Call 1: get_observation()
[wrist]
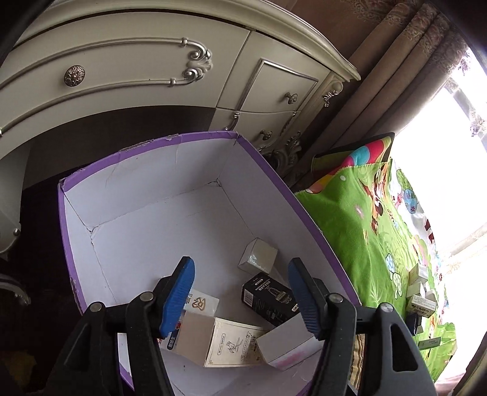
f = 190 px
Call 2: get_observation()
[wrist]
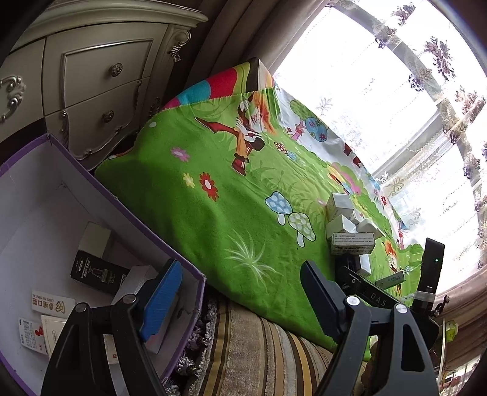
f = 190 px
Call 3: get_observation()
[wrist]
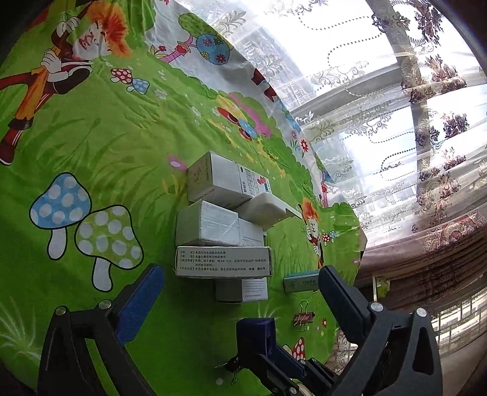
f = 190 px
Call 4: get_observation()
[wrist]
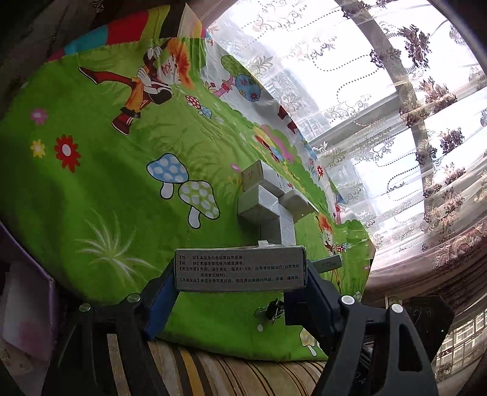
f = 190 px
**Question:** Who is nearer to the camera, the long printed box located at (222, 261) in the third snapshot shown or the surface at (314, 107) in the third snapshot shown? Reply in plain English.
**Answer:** The long printed box located at (222, 261) in the third snapshot shown is closest.

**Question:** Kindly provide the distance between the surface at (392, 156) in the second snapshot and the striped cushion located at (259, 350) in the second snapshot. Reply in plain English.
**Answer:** My estimate is 84.2 centimetres.

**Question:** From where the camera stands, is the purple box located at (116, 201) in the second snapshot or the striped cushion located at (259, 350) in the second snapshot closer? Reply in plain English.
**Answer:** The striped cushion is nearer the lens.

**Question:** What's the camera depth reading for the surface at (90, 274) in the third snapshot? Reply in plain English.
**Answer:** I'd estimate 9.5 centimetres.

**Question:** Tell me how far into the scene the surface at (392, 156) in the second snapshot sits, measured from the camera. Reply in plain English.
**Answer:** Somewhere near 57.5 centimetres.

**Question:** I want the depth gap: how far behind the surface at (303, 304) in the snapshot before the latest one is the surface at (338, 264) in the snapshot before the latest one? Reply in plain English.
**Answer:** 17.4 centimetres, approximately.

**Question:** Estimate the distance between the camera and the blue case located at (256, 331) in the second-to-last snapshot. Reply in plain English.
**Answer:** That's 12.8 centimetres.

